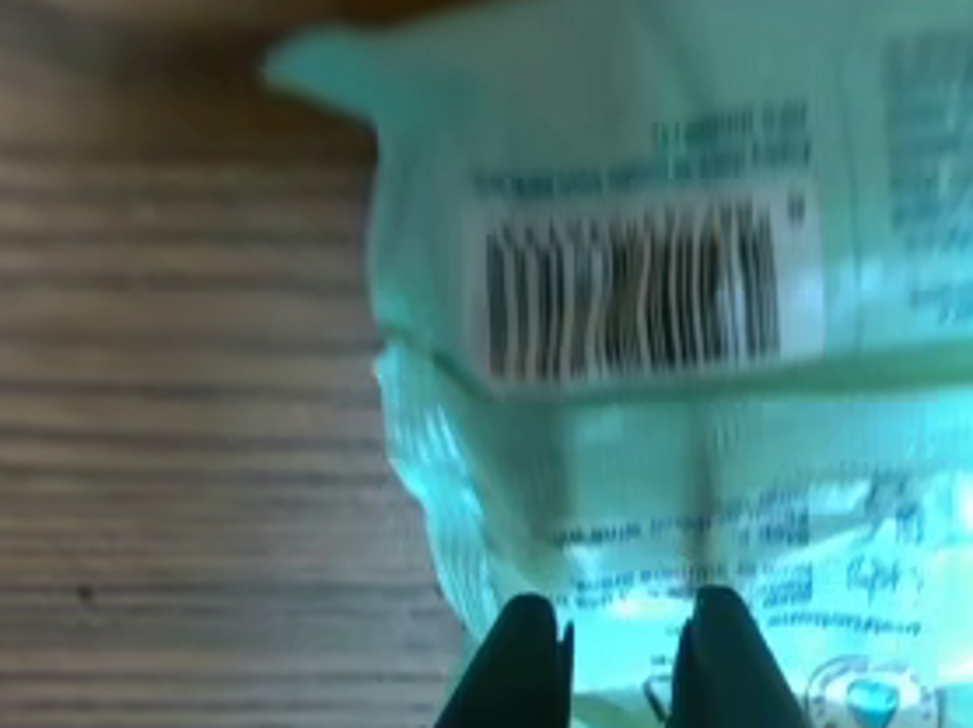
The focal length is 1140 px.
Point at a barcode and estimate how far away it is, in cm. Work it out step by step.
Pixel: (638, 295)
Opposite edges: (480, 308), (779, 278)
Span in pixels = √((779 − 480)² + (308 − 278)²) = 301 px
Real span ≈ 2.4 cm
Depth = focal length × real span / span in pixels = 1140 × 2.4 / 301 = 9.1 cm
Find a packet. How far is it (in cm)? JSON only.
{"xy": [964, 299], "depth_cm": 8.9}
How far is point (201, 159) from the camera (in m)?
0.104
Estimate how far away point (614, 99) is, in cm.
8.6
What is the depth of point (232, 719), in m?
0.132
